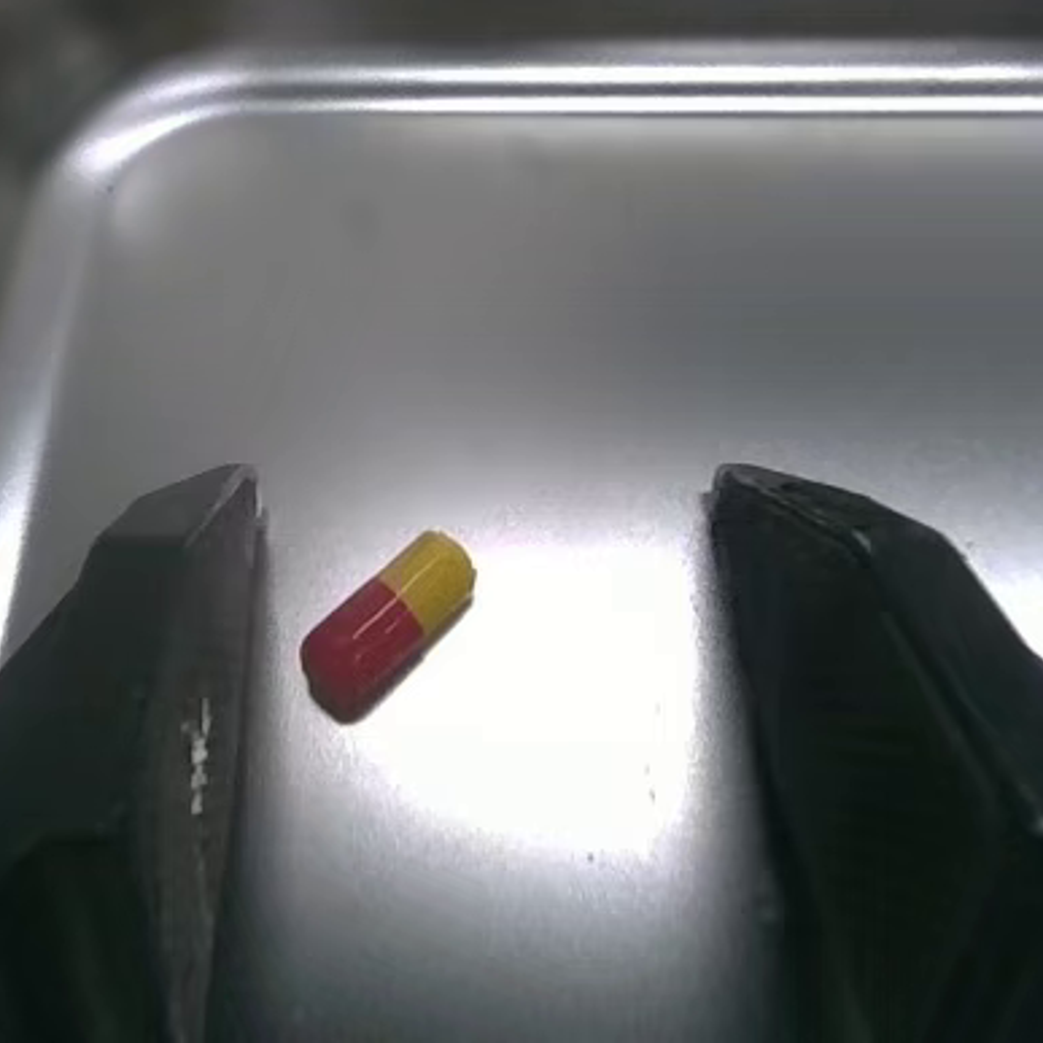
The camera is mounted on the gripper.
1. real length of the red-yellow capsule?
0.019 meters.
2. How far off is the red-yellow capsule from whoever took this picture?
0.094 meters.
